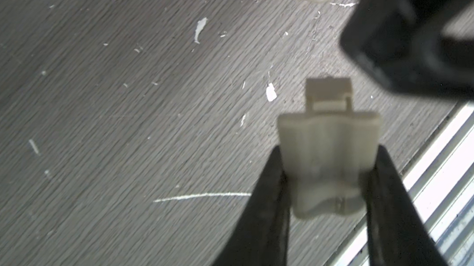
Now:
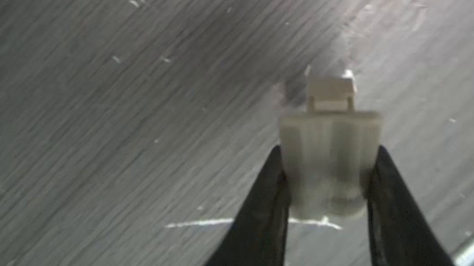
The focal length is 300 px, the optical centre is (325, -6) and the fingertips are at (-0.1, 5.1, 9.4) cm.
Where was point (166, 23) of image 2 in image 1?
[155, 61]
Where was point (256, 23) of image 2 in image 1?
[209, 57]
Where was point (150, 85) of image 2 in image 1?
[145, 100]
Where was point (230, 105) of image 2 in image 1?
[195, 111]
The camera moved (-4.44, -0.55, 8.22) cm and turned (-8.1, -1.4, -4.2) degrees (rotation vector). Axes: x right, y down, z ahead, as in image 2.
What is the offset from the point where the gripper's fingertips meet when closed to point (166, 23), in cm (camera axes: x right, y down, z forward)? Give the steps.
Match in image 1: (155, 61)
Lens distortion: small, but non-square pixels can throw off triangulation
Depth ~ 10.8 cm
Right of the camera = (x - centre x) * depth / focal length = (166 - 325) * 10.8 / 300 = -5.7 cm
Down from the camera = (y - centre y) * depth / focal length = (23 - (-6)) * 10.8 / 300 = 1.0 cm
Offset = (right, down, depth) - fingertips = (-5.7, 1.0, 10.8) - (-0.1, 5.1, 9.4) = (-5.6, -4.1, 1.4) cm
Between the fingers? no
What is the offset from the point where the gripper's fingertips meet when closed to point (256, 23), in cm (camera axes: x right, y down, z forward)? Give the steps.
Match in image 1: (209, 57)
Lens distortion: small
Corrected for the turn = (209, 57) rotated by (8.1, 1.4, 4.2) degrees = (217, 5)
Disparity in x = 217 - 256 = -39 px
Pixels from centre = 217 - 325 = -108 px
Depth = (focal length * move right - pixels from centre * move ahead) / disparity = (300 * (-4.44) - (-108) * 8.22) / (-39) = (-1332 - (-887.76)) / (-39) = -444.24 / (-39) = 11.4 cm
Right of the camera = (x - centre x) * depth / focal length = (256 - 325) * 11.4 / 300 = -2.6 cm
Down from the camera = (y - centre y) * depth / focal length = (23 - (-6)) * 11.4 / 300 = 1.1 cm
Offset = (right, down, depth) - fingertips = (-2.6, 1.1, 11.4) - (-0.1, 5.1, 9.4) = (-2.5, -4.0, 2.0) cm
Between the fingers? no
